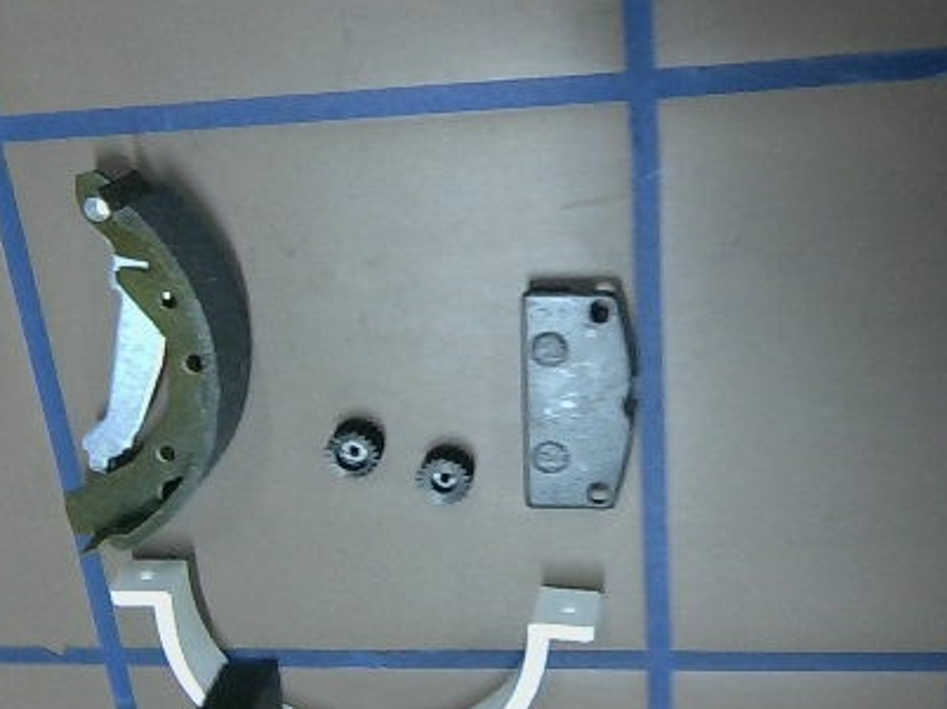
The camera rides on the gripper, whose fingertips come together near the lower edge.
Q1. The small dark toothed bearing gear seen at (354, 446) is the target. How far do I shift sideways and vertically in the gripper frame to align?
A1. Move 8.1 cm to the left and 3.6 cm down.

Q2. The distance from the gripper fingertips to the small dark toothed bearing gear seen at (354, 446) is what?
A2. Around 27.9 cm, I'd say.

